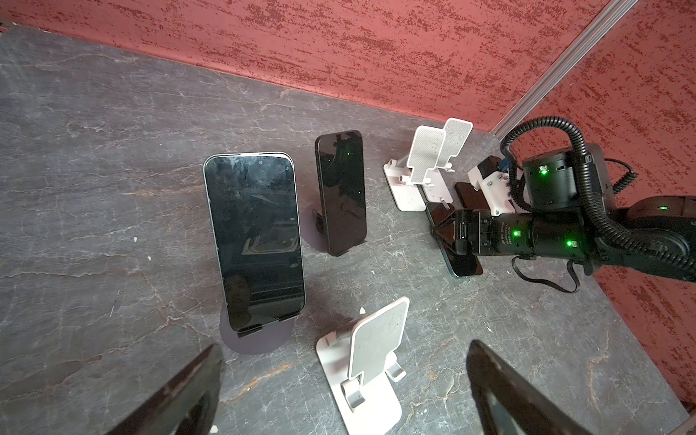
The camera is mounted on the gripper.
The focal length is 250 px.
The black phone seen at <341, 192> — real length, in mm? Answer in JSON.
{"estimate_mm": 149}
How far would I have to move to get from the black phone seen at <341, 192> to the empty white stand seen at <372, 361> in a straight line, in mm? Answer in JSON.
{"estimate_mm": 178}
Which is the closer of the two, the silver-edged phone seen at <256, 241> or the black phone seen at <341, 192>? Answer in JSON.
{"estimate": "silver-edged phone"}
